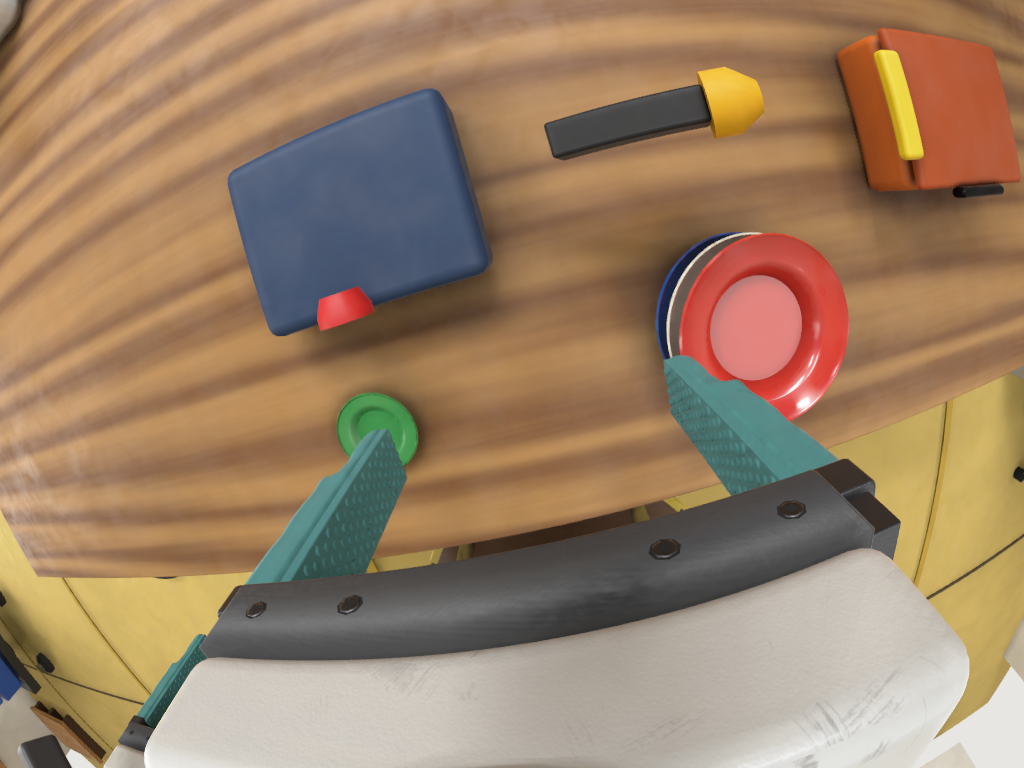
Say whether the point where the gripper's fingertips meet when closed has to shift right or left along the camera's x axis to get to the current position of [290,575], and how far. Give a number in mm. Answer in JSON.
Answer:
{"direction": "left", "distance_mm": 60}

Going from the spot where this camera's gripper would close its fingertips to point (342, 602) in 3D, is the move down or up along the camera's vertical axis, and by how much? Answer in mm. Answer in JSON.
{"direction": "down", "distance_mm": 21}

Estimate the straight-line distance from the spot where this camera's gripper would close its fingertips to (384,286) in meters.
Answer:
0.12

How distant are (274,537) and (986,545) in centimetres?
282.7

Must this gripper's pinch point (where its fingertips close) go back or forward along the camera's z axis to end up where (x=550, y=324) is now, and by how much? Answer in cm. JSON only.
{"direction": "forward", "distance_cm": 11.8}

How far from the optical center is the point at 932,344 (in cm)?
29.4

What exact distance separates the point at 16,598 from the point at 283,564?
419.1 cm

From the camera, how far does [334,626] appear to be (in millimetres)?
64

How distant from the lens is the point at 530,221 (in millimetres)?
284

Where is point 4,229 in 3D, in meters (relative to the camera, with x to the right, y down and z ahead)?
(-0.543, -0.165, 0.280)

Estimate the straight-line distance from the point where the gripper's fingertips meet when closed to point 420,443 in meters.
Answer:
0.17

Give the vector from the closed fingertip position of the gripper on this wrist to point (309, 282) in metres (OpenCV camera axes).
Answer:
(-0.121, -0.072, 0.064)

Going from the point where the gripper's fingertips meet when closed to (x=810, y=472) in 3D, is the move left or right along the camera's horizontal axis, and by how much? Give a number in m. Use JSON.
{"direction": "right", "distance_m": 0.043}

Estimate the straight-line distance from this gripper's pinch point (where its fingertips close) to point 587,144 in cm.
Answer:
12.5

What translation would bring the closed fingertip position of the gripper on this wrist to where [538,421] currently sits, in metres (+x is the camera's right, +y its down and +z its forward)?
(0.011, 0.010, 0.138)

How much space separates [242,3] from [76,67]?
20.3cm

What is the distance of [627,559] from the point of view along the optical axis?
2.54 inches

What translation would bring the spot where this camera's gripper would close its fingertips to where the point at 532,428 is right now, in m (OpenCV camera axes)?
(0.007, 0.015, 0.140)

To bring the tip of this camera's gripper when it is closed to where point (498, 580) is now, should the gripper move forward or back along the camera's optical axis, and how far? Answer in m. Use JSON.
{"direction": "back", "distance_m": 0.117}

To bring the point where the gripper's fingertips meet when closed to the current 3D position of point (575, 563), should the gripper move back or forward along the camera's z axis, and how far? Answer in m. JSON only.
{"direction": "back", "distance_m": 0.118}
